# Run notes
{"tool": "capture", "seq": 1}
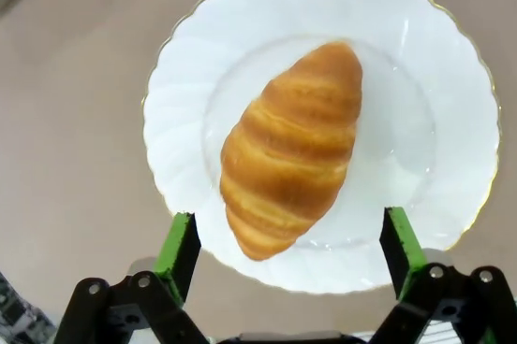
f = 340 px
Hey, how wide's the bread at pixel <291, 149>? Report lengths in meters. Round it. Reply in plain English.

0.06 m

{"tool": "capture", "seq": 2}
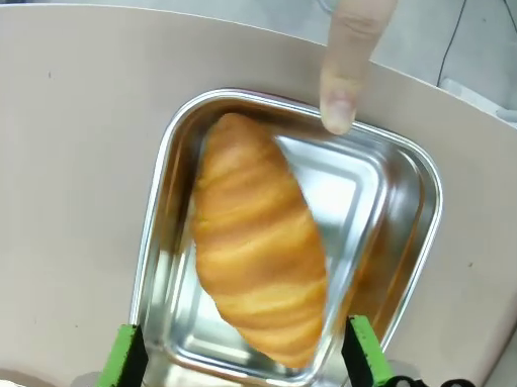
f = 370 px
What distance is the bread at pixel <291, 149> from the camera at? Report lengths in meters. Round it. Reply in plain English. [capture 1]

Roughly 0.16 m from the viewpoint.

